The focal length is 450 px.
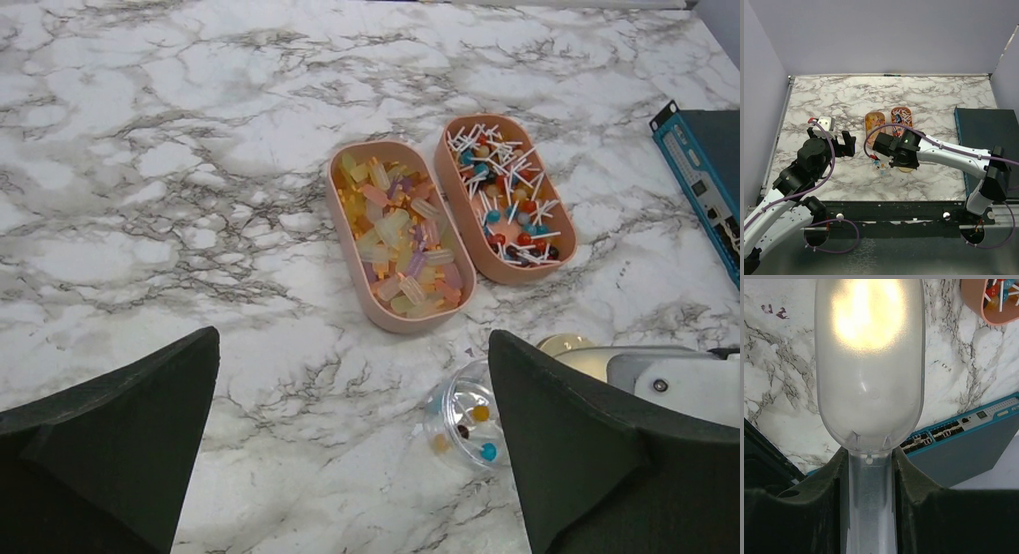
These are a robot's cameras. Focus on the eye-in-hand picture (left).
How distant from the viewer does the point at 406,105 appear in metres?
0.538

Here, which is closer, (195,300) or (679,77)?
(195,300)

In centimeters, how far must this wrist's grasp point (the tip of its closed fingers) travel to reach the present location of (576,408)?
7.8

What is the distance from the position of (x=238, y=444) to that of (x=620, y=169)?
53.6cm

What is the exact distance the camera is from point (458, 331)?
0.427 meters

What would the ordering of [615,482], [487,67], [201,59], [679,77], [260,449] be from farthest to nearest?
[679,77] → [487,67] → [201,59] → [260,449] → [615,482]

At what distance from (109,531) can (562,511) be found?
0.091m

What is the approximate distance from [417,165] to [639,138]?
0.346 metres

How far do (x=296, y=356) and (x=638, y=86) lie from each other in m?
0.615

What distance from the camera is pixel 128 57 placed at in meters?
0.493

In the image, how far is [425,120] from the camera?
53.4cm

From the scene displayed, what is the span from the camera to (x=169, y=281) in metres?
0.396

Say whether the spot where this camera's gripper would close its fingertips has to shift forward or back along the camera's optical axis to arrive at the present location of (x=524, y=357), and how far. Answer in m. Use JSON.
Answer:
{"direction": "back", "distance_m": 0.032}

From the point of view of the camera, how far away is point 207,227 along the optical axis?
0.424m

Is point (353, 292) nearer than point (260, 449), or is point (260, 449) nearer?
point (260, 449)

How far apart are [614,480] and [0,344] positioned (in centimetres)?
43.2

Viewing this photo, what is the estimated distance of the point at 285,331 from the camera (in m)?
0.396

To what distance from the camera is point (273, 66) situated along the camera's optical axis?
52.6cm

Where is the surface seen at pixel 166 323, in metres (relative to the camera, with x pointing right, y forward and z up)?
(-0.175, 0.380, -0.035)

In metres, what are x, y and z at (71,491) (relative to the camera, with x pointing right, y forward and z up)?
(-0.051, 0.076, -0.036)

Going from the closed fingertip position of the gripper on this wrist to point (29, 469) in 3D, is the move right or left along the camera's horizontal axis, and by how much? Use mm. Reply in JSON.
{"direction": "left", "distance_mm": 45}

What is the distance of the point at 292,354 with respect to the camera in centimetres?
39.0

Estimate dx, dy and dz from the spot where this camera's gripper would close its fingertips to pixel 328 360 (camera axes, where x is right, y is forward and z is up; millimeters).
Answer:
(-33, 243, -49)

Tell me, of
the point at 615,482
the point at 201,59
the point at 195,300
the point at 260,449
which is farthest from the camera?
the point at 201,59

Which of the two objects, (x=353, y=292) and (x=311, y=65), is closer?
(x=353, y=292)

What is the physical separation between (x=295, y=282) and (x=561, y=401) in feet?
1.128

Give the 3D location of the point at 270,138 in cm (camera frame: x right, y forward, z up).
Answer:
(-11.0, 48.0, 15.3)
